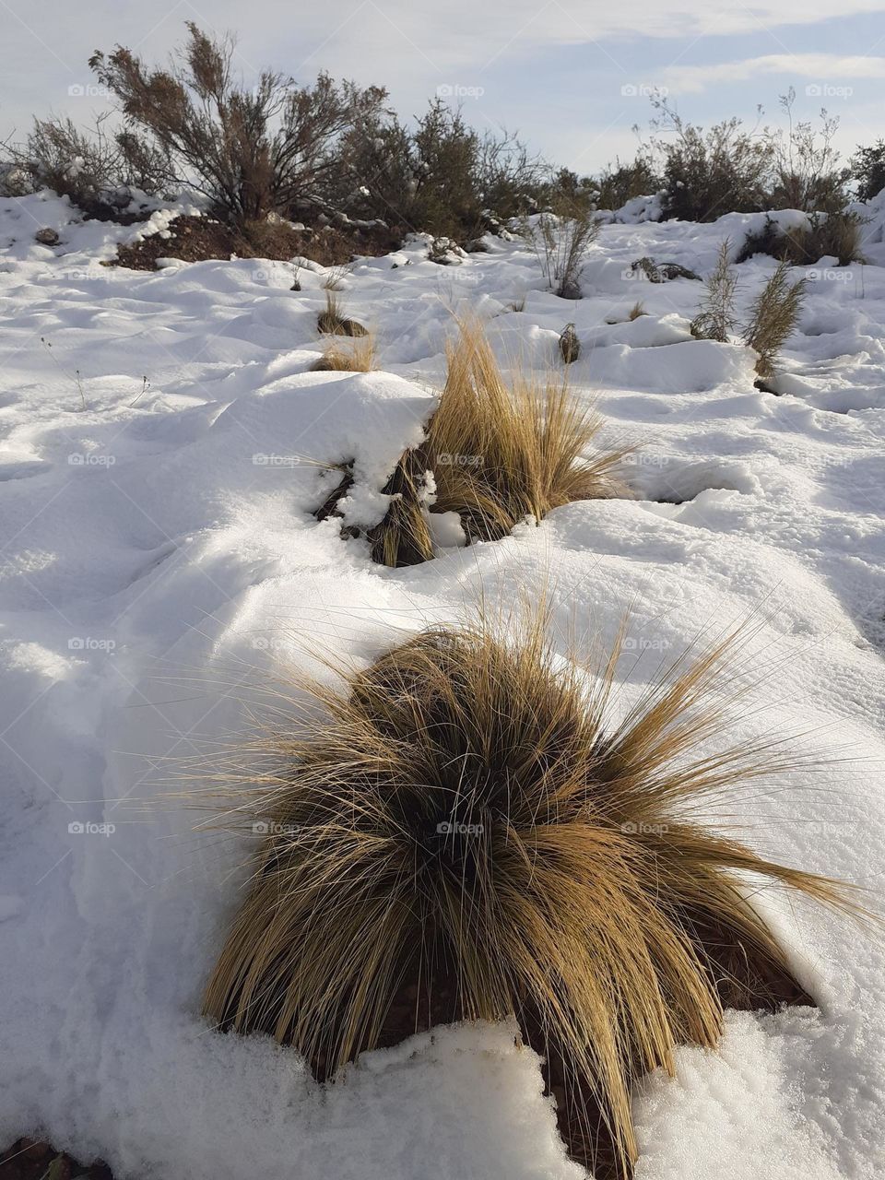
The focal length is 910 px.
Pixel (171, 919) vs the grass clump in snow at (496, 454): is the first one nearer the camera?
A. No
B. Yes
B.

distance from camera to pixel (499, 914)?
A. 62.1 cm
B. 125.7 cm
B.

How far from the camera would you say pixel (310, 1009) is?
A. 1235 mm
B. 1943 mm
A.

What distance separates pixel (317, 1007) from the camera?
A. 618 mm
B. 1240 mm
B.

